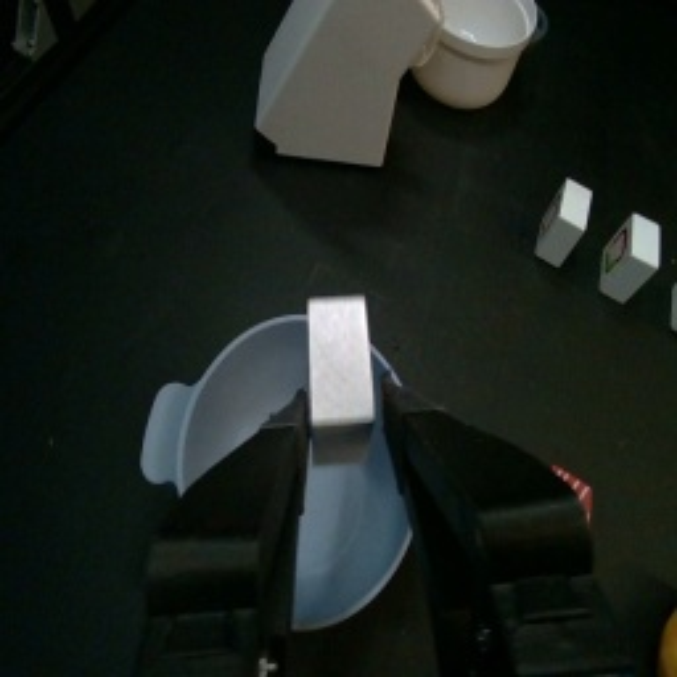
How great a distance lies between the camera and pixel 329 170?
0.360 metres

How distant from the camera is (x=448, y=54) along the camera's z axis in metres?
0.379

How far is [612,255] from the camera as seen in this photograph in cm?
34.3

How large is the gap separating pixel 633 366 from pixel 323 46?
29.7 cm

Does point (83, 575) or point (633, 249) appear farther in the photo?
point (633, 249)

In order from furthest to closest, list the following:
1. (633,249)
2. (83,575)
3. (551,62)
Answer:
1. (551,62)
2. (633,249)
3. (83,575)

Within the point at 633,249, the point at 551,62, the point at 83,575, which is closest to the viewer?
the point at 83,575

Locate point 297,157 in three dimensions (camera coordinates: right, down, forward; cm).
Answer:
(-3.7, -12.0, 36.1)

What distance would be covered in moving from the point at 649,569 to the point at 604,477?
0.048 meters

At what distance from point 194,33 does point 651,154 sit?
18.47 inches

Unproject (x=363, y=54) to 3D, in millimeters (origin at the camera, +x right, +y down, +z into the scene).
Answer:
(17, -154, 294)

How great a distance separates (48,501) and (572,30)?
0.613 meters

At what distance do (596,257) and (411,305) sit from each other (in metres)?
0.177

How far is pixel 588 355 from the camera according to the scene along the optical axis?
0.321 m

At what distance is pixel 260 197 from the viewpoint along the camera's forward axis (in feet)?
1.116

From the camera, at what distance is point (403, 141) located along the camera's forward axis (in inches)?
15.12

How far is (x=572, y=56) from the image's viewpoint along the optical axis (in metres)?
0.463

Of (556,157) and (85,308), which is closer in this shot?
(85,308)

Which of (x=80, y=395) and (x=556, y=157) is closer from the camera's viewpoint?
(x=80, y=395)

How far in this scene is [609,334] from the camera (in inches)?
13.01

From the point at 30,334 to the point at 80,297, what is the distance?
0.035 metres

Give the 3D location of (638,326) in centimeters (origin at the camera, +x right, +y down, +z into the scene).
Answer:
(24.5, -0.9, 33.7)

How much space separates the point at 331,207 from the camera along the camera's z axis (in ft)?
1.133
